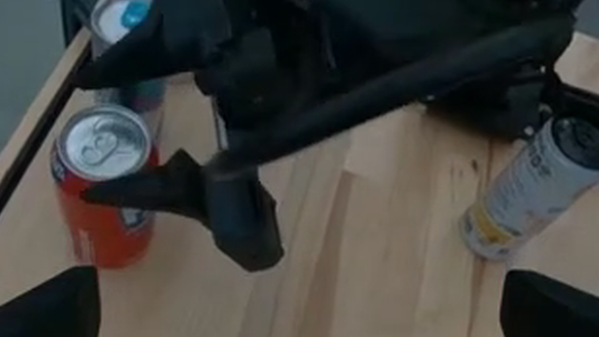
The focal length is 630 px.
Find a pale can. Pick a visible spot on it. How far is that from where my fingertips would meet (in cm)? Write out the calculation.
Where the fingertips would meet: pixel (319, 305), depth ≈ 11.0 cm
Pale can: pixel (561, 162), depth ≈ 44.5 cm
Ahead = object depth - fingertip depth = 44.5 - 11.0 = 33.5 cm
Right of the fingertips ≈ 20.3 cm
Down from the fingertips ≈ -4.2 cm
Distance = sqrt(ahead^2 + right^2 + down^2) = sqrt(33.5^2 + 20.3^2 + (-4.2)^2) = 39.4 cm
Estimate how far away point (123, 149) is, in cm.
37.0
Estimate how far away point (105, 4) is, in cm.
41.1
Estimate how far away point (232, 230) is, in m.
0.27
